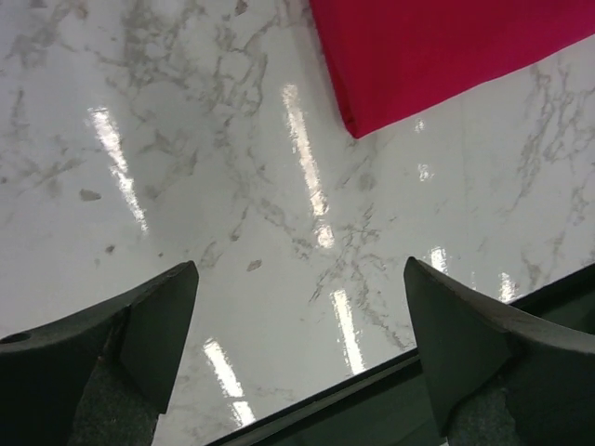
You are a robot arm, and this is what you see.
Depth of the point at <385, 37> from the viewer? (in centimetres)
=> It's roughly 19.6 cm from the lens.
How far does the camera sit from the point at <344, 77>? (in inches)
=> About 7.7 in from the camera.
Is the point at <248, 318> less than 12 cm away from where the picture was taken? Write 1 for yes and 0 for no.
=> 0
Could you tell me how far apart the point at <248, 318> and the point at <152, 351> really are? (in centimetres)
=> That's roughly 15.5 cm.
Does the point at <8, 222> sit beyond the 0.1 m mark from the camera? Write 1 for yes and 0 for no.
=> 1
